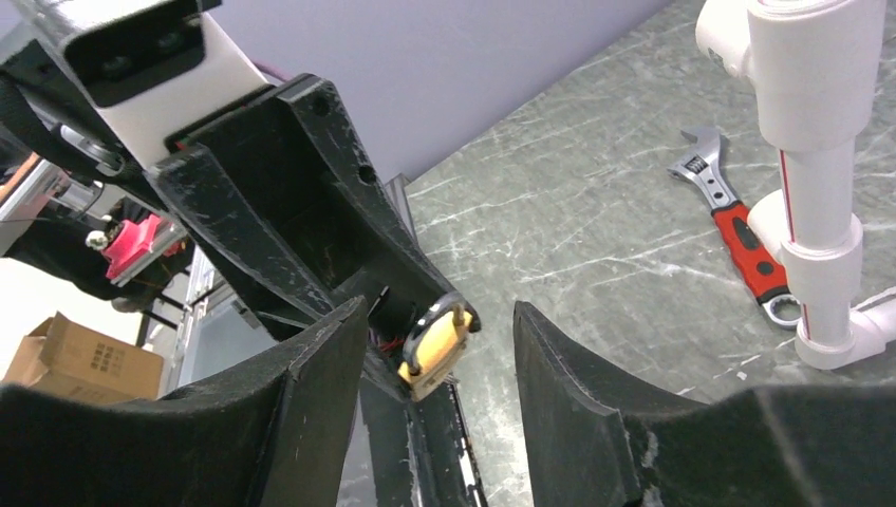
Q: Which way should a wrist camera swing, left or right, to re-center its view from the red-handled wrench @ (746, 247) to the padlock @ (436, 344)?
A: left
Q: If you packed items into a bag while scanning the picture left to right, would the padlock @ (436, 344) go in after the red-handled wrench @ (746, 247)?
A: no
